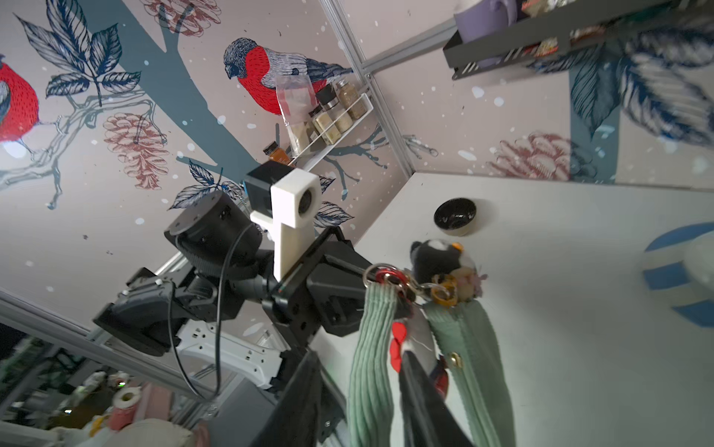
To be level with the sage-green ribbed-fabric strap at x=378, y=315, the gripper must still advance 5cm.
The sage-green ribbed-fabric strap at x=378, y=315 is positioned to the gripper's right.
